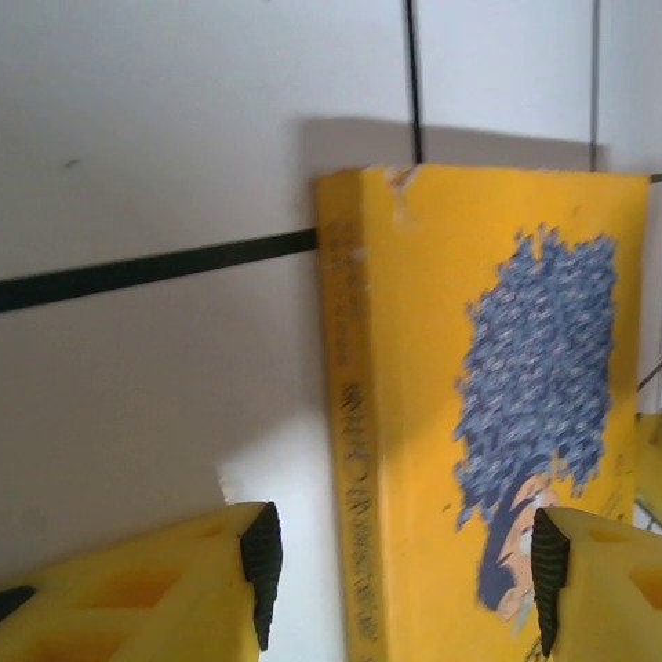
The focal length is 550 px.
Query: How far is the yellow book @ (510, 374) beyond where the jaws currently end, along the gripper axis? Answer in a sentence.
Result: Projected onto the approach axis, the distance from the fingertips to the yellow book @ (510, 374) comes to 4.8 cm.
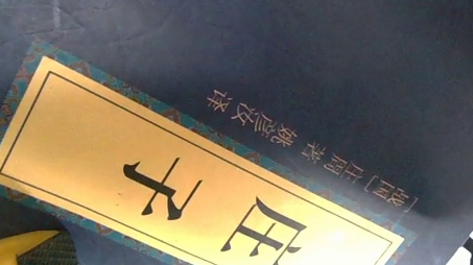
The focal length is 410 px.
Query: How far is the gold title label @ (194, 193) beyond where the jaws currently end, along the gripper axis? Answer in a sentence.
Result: Projected onto the approach axis, the distance from the fingertips to the gold title label @ (194, 193) comes to 0.6 cm.
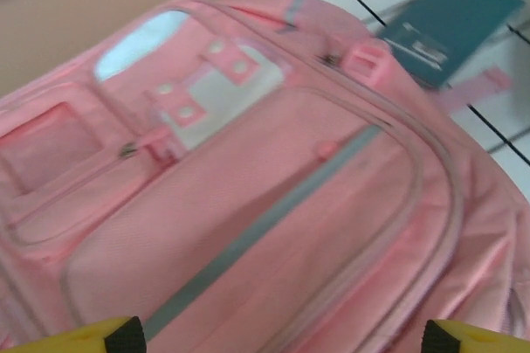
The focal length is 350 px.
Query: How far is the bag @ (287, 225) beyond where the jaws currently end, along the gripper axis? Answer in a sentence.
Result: Projected onto the approach axis, the distance from the fingertips to the bag @ (287, 225) comes to 10.4 cm.
